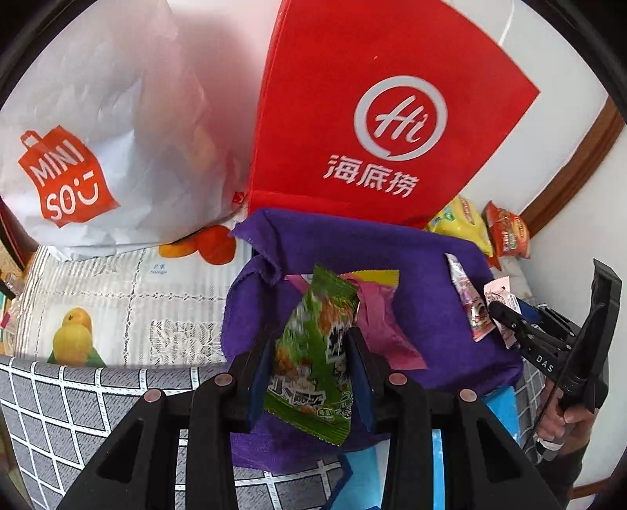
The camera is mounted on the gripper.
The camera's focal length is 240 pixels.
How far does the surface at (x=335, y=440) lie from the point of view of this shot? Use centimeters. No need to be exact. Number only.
10

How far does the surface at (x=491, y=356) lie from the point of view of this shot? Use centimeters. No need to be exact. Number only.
24

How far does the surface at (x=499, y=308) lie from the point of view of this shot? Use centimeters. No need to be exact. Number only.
19

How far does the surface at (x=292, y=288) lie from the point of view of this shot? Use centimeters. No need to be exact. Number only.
22

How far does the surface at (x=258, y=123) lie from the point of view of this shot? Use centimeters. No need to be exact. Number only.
15

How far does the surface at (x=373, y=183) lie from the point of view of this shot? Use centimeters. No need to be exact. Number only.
22

